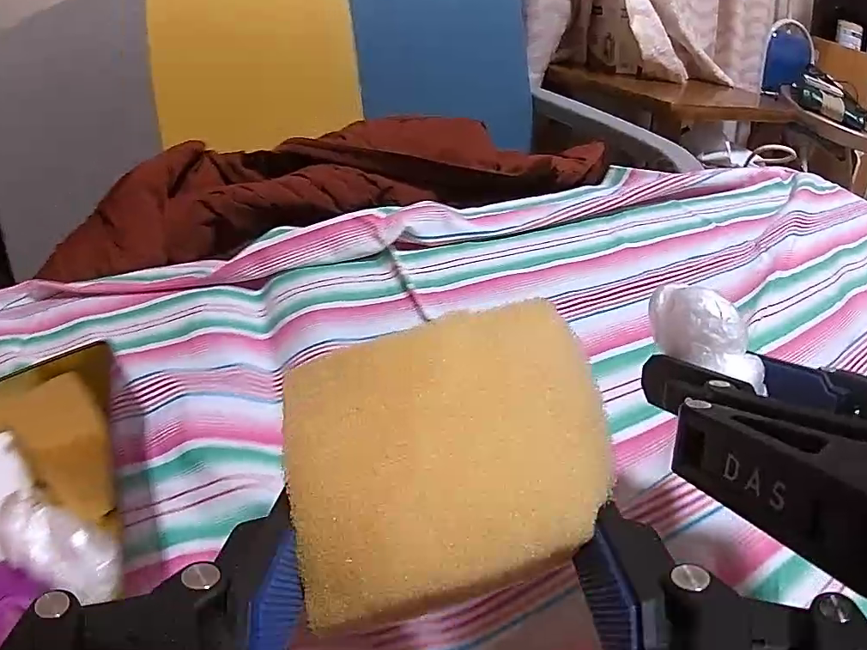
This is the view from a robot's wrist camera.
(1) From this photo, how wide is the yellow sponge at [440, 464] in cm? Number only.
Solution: 6.5
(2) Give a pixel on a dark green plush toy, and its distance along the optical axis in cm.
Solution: no dark green plush toy in view
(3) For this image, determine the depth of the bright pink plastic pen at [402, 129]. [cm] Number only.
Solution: no bright pink plastic pen in this image
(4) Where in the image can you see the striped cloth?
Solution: [756, 246]
